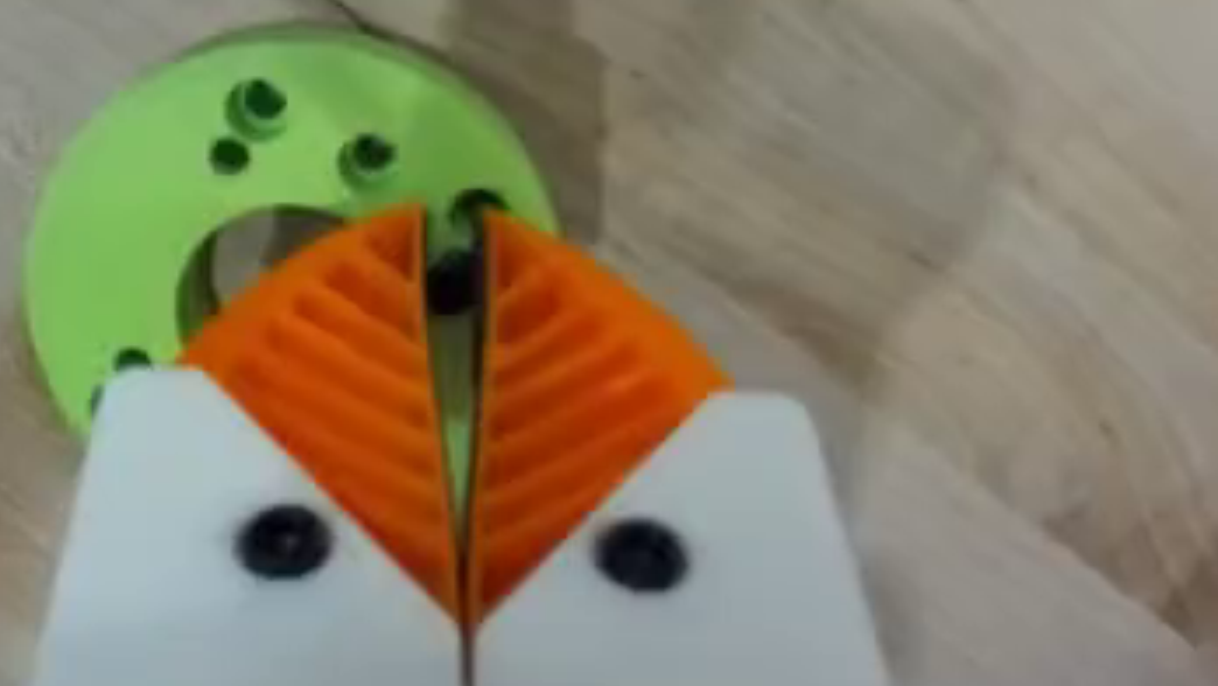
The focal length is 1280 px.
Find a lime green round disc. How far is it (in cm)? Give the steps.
Location: (299, 117)
Endpoints: (25, 286), (480, 94)
Apparent size = √((480 - 25)² + (286 - 94)²) = 494 px
Real size ≈ 8.0 cm
Distance = focal length · real size / apparent size = 1280 · 8.0 / 494 = 20.7 cm
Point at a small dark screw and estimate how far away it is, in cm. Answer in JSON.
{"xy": [642, 558], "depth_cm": 14.0}
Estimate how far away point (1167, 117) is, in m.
0.220
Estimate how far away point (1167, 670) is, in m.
0.254
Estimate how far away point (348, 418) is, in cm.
16.3
